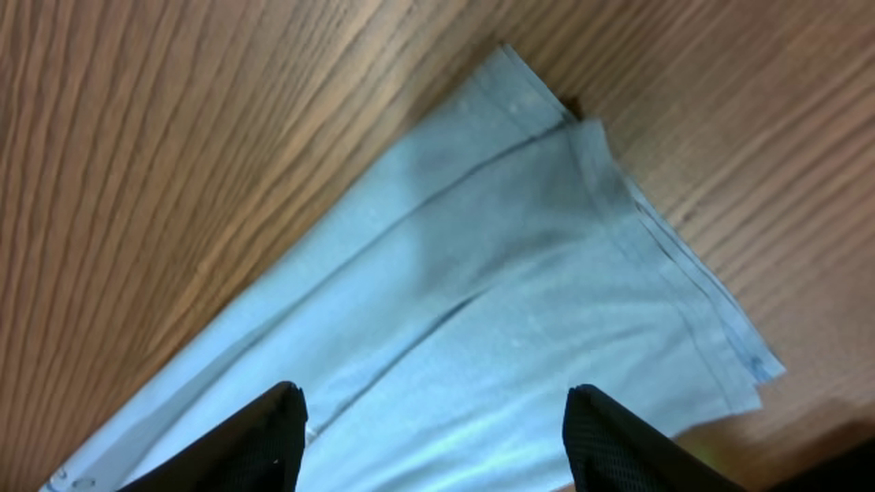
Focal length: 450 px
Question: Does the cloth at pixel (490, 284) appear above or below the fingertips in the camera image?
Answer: Above

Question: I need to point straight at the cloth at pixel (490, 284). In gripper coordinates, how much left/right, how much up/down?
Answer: Right: 2.9 cm, down: 4.5 cm

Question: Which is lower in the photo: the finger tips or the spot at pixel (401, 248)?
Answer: The finger tips

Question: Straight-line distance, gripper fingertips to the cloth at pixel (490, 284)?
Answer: Approximately 14.2 cm

